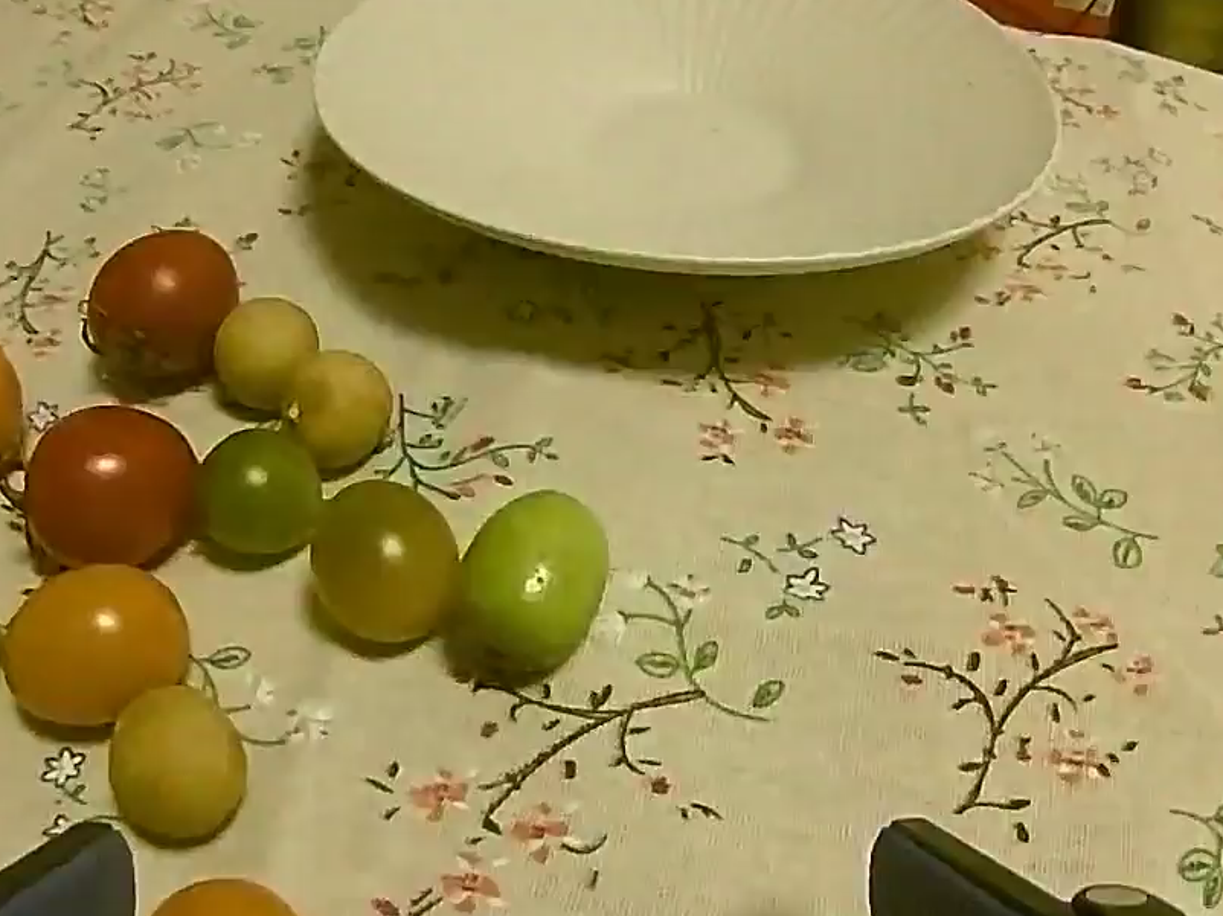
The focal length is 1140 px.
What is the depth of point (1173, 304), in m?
0.270
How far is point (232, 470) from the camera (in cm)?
22.8
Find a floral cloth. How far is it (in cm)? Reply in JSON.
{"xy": [1210, 540], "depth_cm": 21.7}
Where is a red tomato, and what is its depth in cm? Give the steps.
Location: (159, 305)
Opposite edges: (129, 376), (191, 230)
Span in pixels = √((191 − 129)² + (376 − 230)²) = 159 px
Actual span ≈ 3.9 cm
Depth = focal length × actual span / span in pixels = 1140 × 3.9 / 159 = 28.0 cm
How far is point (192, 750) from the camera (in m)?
0.188
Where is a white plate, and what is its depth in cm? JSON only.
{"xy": [709, 99], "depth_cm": 33.6}
